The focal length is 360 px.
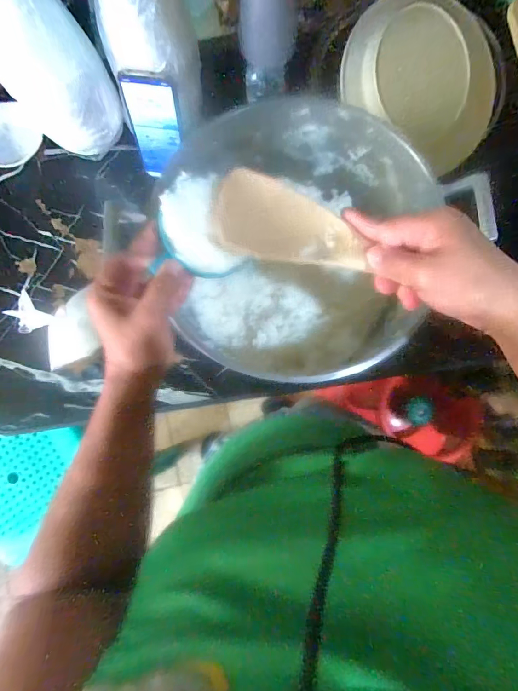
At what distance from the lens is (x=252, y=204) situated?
0.894ft

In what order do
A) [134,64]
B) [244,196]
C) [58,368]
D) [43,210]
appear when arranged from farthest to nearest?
[43,210]
[58,368]
[134,64]
[244,196]

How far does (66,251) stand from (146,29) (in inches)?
13.13

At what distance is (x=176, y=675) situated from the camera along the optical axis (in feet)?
0.510

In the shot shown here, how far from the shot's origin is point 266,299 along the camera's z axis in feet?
1.618

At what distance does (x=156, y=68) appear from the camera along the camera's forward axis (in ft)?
1.450

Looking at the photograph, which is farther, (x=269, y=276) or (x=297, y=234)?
(x=269, y=276)

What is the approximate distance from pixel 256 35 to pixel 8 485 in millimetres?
896

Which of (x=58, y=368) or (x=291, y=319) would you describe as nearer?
(x=291, y=319)

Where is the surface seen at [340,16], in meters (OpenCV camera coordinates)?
(0.116, -0.469, 0.512)

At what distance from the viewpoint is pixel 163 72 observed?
448mm

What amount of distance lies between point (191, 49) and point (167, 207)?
0.329 m

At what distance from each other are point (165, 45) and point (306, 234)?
34.6cm

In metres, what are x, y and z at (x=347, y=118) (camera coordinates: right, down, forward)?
(0.099, -0.256, 0.404)

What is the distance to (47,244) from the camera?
1.933ft

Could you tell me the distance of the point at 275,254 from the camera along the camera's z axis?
27.7cm

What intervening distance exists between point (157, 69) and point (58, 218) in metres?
0.291

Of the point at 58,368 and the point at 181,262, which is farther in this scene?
the point at 58,368

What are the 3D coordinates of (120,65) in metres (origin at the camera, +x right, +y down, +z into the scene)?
(-0.173, -0.350, 0.448)

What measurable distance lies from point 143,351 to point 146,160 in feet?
1.355

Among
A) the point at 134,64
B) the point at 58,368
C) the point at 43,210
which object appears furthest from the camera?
the point at 43,210

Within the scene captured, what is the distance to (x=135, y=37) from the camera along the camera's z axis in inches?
16.44

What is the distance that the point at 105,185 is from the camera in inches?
24.10
